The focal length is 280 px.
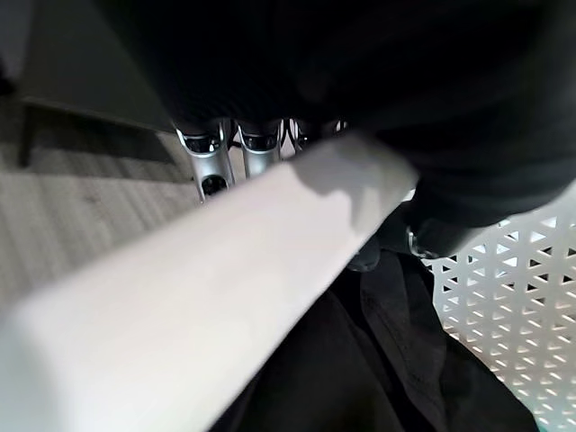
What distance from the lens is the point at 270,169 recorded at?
0.230 ft

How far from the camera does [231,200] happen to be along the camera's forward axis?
0.215 ft

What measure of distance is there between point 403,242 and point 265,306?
62 mm

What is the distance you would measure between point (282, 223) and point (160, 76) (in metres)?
0.045

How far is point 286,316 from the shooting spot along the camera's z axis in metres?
0.064

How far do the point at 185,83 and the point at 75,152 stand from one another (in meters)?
1.074

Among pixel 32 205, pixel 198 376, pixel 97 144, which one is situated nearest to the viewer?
pixel 198 376

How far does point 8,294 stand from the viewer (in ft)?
1.874

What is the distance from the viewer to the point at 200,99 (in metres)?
0.072

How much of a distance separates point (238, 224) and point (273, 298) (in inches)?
0.72

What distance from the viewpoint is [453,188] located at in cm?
7.2

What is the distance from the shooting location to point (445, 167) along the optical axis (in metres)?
0.068

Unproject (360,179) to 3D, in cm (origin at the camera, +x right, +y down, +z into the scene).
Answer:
(1.7, -1.4, 7.4)

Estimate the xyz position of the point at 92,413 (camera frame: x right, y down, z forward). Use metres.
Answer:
(-0.034, 0.031, 0.047)

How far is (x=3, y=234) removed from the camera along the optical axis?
2.082 feet

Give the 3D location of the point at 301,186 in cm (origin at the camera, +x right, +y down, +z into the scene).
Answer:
(0.2, -1.1, 6.9)

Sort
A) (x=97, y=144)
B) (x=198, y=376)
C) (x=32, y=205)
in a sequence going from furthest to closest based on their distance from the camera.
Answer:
(x=97, y=144)
(x=32, y=205)
(x=198, y=376)

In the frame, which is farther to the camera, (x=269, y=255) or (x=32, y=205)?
(x=32, y=205)

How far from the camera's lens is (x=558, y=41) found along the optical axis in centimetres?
4.3

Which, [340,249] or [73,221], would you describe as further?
[73,221]

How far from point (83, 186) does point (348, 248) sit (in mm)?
1000

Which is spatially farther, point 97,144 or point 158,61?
point 97,144

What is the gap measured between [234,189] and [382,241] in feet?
0.209
